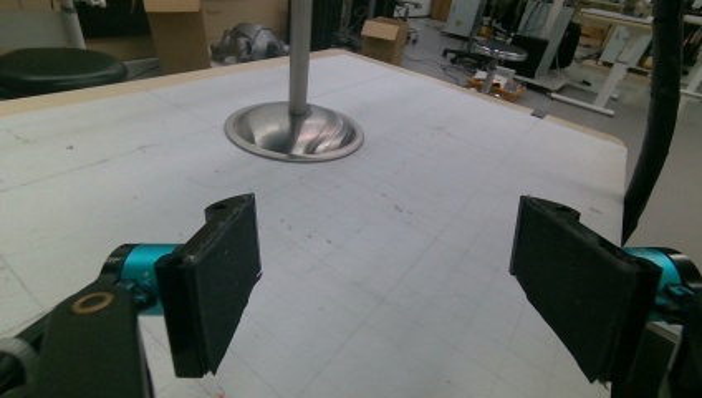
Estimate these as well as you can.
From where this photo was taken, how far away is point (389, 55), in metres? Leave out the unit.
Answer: 2.814
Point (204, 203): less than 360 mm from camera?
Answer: yes
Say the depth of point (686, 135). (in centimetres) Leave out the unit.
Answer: 288.4
